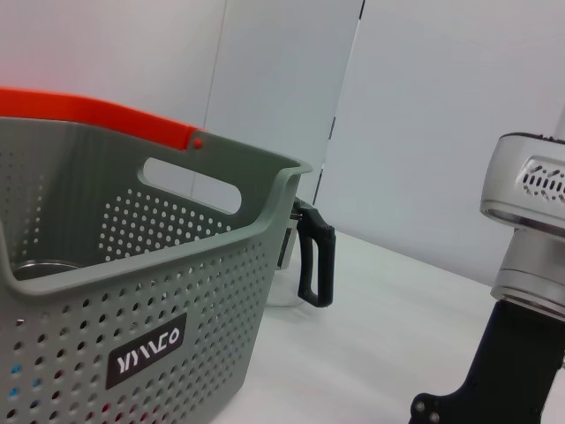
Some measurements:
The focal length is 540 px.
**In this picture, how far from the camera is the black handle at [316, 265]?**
66.0 cm.

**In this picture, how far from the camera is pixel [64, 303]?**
21.9 cm.

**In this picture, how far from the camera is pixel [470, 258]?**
93.1 cm.

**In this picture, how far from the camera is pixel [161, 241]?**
49.5 cm.

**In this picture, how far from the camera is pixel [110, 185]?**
50.8 cm.

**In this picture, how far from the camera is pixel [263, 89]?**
78.5 cm.

